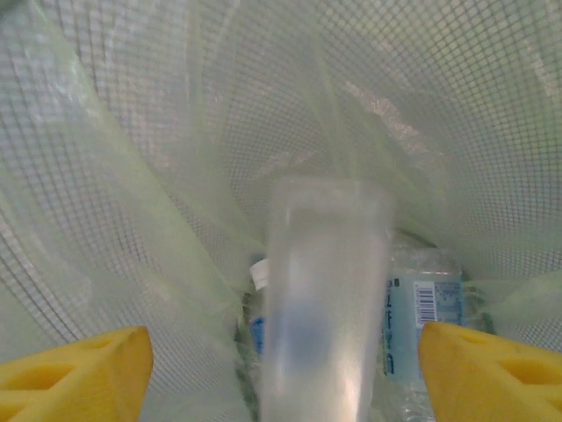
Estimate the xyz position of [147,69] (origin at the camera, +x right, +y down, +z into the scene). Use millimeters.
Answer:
(-42, -45, 108)

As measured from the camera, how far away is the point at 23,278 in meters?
0.10

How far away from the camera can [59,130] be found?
0.328 feet

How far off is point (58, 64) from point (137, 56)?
0.84 inches

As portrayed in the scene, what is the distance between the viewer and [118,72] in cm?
10.3

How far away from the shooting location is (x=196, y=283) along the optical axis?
197 millimetres

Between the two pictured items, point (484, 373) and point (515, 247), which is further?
point (515, 247)

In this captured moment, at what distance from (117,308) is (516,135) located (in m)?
0.19

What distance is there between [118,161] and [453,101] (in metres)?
0.14

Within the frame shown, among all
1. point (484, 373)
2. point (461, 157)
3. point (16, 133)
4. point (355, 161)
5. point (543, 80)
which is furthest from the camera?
point (355, 161)

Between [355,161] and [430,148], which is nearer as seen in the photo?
[430,148]

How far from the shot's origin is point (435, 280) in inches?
9.75

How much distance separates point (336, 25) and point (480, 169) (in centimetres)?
10.5

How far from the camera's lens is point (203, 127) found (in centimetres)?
14.0

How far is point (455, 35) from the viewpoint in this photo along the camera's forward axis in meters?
0.12

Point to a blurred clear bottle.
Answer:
(325,300)

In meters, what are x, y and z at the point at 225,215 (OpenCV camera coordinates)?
(-0.033, 0.003, 0.201)

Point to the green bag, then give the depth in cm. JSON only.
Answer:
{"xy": [133, 176], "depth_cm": 12.9}

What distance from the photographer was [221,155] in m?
0.16
